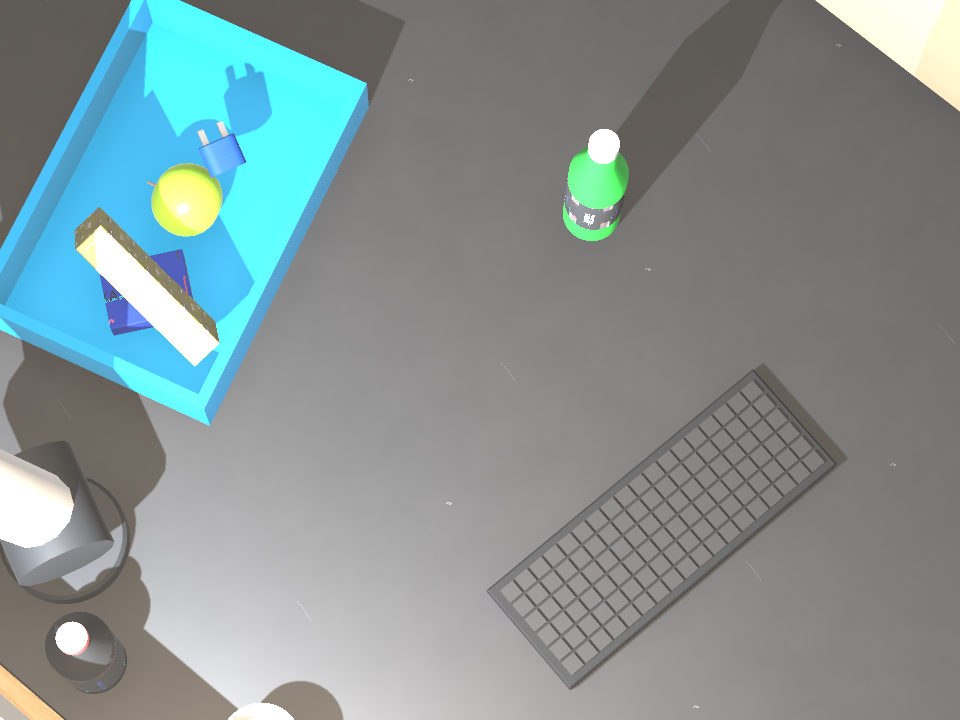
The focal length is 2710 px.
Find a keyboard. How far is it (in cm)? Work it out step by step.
Location: (661, 529)
Opposite edges: (528, 640), (793, 416)
Size in the image = √((793 - 528)² + (640 - 416)²) = 347 px
True size ≈ 35.7 cm
Depth = focal length · true size / size in the image = 2710 · 35.7 / 347 = 278.8 cm
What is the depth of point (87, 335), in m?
2.799
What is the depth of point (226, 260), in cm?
282.0
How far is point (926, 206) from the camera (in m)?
2.848
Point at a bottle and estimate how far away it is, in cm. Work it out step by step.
Location: (86, 652)
Opposite edges: (62, 676), (110, 629)
Size in the image = √((110 - 62)² + (676 - 629)²) = 67 px
True size ≈ 6.3 cm
Depth = focal length · true size / size in the image = 2710 · 6.3 / 67 = 254.8 cm
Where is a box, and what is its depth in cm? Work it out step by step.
Location: (146, 286)
Opposite edges: (83, 223), (210, 350)
Size in the image = √((210 - 83)² + (350 - 223)²) = 180 px
True size ≈ 17.8 cm
Depth = focal length · true size / size in the image = 2710 · 17.8 / 180 = 268.0 cm
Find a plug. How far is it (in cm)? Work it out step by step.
Location: (221, 152)
Opposite edges: (202, 155), (236, 140)
Size in the image = √((236 - 202)² + (155 - 140)²) = 37 px
True size ≈ 3.8 cm
Depth = focal length · true size / size in the image = 2710 · 3.8 / 37 = 278.3 cm
